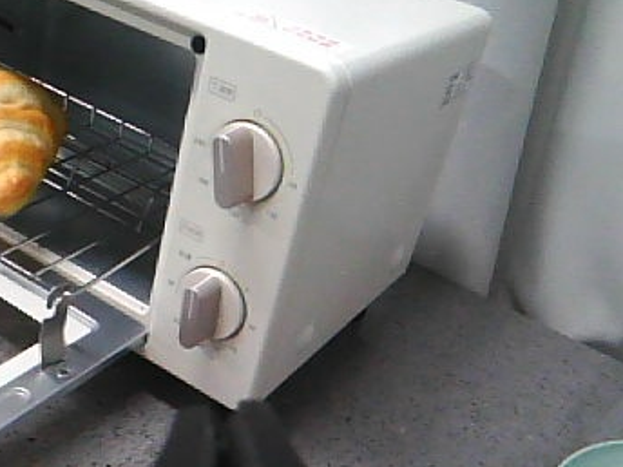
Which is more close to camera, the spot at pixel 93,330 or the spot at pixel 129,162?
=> the spot at pixel 93,330
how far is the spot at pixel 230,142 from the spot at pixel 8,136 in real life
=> around 14.1 cm
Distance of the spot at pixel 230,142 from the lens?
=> around 37.8 cm
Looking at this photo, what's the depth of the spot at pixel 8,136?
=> around 44.8 cm
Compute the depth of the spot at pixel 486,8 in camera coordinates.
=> around 61.4 cm
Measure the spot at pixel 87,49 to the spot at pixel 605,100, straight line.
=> around 35.7 cm
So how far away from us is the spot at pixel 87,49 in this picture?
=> around 61.9 cm
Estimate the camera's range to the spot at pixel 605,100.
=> around 61.8 cm
